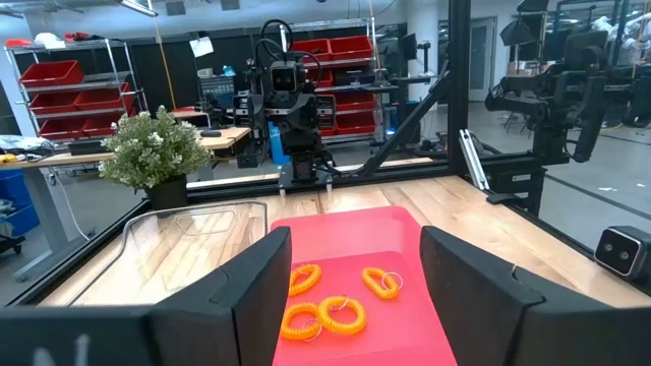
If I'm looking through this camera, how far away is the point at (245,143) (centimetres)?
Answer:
254.6 centimetres.
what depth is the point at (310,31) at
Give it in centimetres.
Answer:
457.7 centimetres.
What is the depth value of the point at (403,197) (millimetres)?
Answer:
696 millimetres.
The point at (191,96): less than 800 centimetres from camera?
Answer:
Yep.
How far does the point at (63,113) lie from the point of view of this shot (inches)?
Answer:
171.6 inches.
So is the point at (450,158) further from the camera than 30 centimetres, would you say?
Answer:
Yep.
